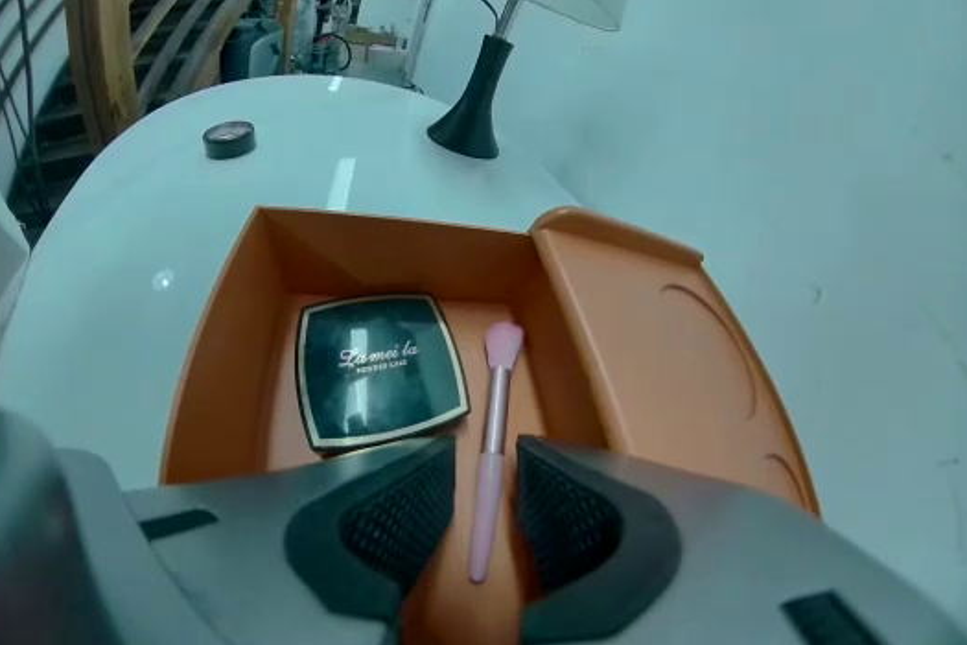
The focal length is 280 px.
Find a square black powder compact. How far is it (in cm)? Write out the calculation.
Location: (378, 367)
Edges: (297, 383), (455, 354)
Span in pixels = √((455 - 297)² + (383 - 354)²) = 161 px
True span ≈ 6.8 cm
Distance from the camera = focal length · true span / span in pixels = 280 · 6.8 / 161 = 11.8 cm
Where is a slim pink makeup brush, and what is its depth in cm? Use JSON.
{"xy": [489, 446], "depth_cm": 11.3}
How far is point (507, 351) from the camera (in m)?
0.137
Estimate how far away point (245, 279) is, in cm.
8.9
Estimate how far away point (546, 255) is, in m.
0.121
